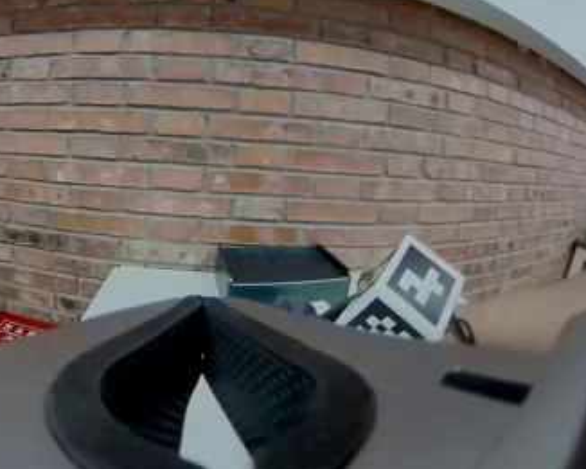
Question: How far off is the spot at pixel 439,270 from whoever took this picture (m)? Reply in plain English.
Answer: As far as I can tell, the spot at pixel 439,270 is 0.236 metres from the camera.

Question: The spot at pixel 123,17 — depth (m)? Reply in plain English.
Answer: The distance between the camera and the spot at pixel 123,17 comes out to 0.361 metres.

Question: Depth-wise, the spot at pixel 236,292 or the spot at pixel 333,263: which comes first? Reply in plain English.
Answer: Measured from the camera, the closer of the spot at pixel 236,292 and the spot at pixel 333,263 is the spot at pixel 236,292.

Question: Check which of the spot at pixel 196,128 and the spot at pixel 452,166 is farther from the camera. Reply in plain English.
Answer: Between the spot at pixel 196,128 and the spot at pixel 452,166, the one lying at greater depth is the spot at pixel 452,166.

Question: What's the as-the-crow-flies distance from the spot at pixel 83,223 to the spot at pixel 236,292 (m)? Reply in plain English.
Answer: From the spot at pixel 83,223 to the spot at pixel 236,292 it is 0.384 metres.

